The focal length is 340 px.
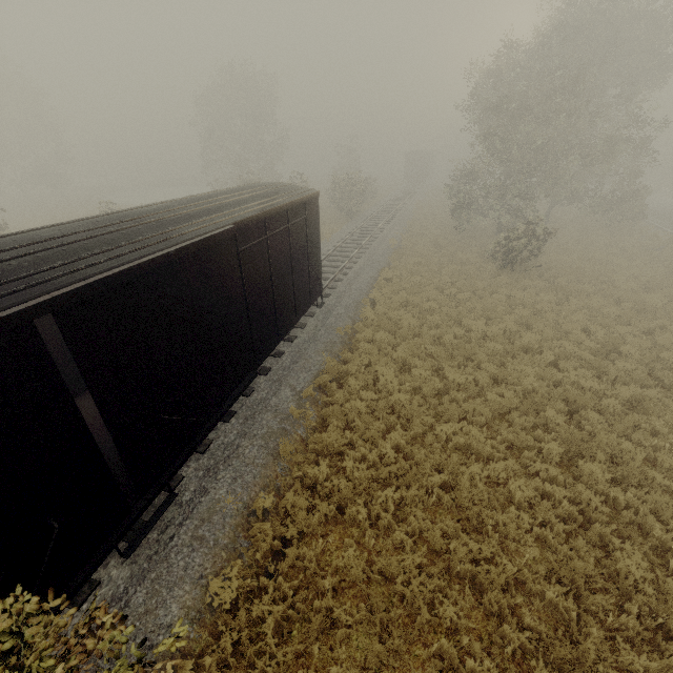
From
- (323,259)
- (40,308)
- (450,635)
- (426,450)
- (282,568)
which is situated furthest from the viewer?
(323,259)

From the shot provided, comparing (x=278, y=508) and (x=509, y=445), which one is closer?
(x=278, y=508)

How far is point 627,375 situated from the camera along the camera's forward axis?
1043 cm

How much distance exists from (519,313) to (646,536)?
9430mm

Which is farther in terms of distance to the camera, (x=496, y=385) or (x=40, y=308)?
(x=496, y=385)

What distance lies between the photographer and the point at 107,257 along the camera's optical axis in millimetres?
4547

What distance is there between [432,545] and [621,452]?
569cm

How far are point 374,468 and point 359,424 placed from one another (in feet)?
4.41

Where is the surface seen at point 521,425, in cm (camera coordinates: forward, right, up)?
(910, 499, -240)

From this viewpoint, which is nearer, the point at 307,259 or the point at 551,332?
the point at 307,259

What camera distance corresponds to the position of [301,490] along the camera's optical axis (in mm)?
7344

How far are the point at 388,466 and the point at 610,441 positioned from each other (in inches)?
216

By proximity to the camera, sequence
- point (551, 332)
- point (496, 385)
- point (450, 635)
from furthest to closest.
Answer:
point (551, 332) → point (496, 385) → point (450, 635)

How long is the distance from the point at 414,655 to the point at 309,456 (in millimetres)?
4170

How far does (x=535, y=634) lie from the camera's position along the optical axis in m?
5.15

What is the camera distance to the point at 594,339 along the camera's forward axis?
1276 centimetres

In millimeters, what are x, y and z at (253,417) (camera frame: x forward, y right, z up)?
(8883, -2179, -2151)

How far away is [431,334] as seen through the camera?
13.5 metres

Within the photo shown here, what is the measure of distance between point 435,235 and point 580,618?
24.6 meters

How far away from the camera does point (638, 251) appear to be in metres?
22.0
